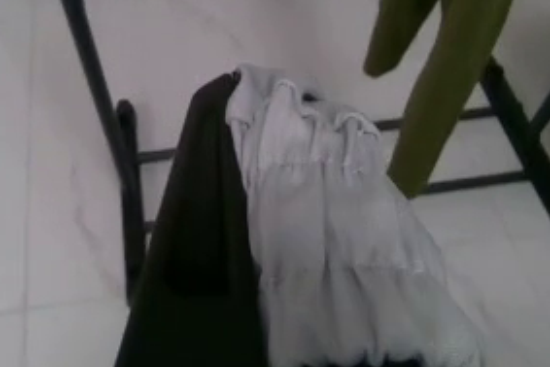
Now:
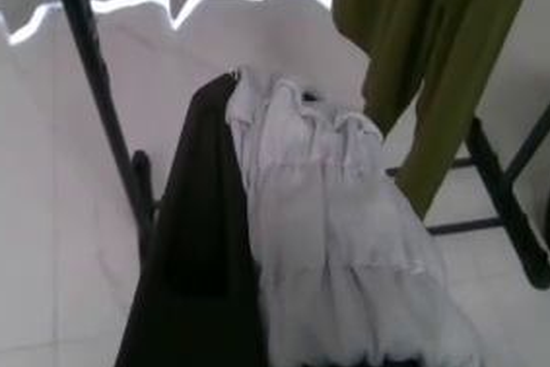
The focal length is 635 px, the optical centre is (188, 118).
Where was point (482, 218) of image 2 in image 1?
[506, 171]
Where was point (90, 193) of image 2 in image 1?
[69, 147]
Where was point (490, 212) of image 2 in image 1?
[515, 165]
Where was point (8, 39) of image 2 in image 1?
out of view
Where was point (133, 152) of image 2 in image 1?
[116, 102]
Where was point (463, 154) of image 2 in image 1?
[480, 103]
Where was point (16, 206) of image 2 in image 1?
out of view
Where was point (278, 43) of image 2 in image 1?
out of view
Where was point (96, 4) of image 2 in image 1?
out of view
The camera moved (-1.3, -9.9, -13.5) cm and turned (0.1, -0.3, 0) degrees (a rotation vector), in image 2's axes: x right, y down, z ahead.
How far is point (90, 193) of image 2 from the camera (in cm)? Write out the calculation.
Match in image 1: (69, 147)
Lens distortion: small
Corrected for the turn = (69, 147) rotated by (-0.1, 0.3, 0) degrees = (72, 148)
Parallax in y = 148 − 193 = -45 px
Pixels from centre = 148 − 118 = 30 px
Depth = (focal length × move down − pixels from centre × move ahead) / parallax = (635 × (-9.9) − 30 × (-13.5)) / (-45) = (-6286.5 − (-405)) / (-45) = -5881.5 / (-45) = 130.7 cm
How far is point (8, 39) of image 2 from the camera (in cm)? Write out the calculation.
Match in image 1: out of view, so can't triangulate
Estimated depth ≈ 159.3 cm
